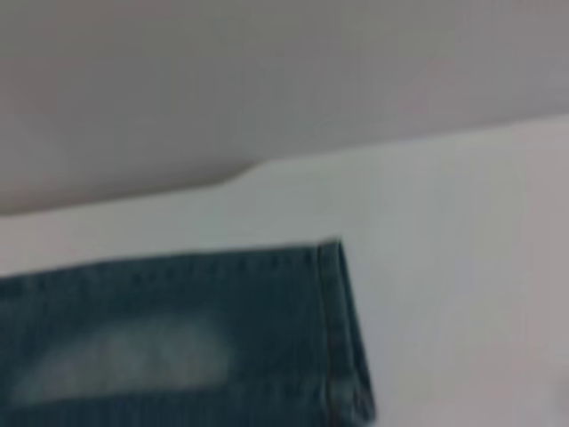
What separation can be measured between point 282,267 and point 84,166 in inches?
9.64

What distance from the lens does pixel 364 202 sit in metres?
0.47

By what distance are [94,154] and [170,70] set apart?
13.7cm

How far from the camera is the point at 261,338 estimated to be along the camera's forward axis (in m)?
0.40

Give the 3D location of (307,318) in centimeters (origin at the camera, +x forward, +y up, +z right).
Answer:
(39.6, -7.6, 1.2)

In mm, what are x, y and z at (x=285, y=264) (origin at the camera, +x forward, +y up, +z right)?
(434, -40, -4)

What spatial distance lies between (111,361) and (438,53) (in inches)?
13.73

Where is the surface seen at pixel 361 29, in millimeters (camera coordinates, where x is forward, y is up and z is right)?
(408, 139, 53)

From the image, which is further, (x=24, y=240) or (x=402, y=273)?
(x=24, y=240)

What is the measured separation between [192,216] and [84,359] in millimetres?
157

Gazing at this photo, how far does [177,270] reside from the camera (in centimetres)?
45.9

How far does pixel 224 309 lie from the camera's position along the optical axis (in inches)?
16.63

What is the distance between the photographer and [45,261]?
51.7 cm

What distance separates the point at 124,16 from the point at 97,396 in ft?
0.92

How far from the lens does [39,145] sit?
0.52 meters

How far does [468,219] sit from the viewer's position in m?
0.43

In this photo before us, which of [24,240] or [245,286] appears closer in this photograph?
[245,286]

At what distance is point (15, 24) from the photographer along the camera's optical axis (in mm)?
409

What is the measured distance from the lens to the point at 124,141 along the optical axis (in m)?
0.51

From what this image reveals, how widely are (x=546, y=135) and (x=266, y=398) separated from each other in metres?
0.33

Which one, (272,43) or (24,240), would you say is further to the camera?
(24,240)
